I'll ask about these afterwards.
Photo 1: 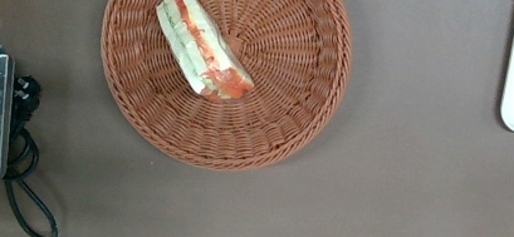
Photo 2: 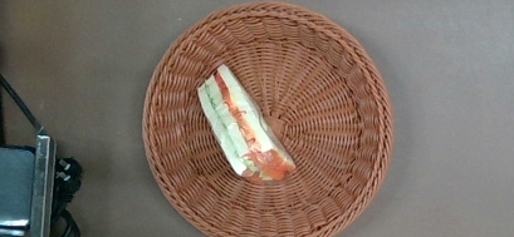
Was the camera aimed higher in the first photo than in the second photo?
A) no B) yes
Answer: A) no
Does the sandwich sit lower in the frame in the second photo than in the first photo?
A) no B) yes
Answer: B) yes
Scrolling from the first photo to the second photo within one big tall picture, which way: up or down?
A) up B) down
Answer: A) up
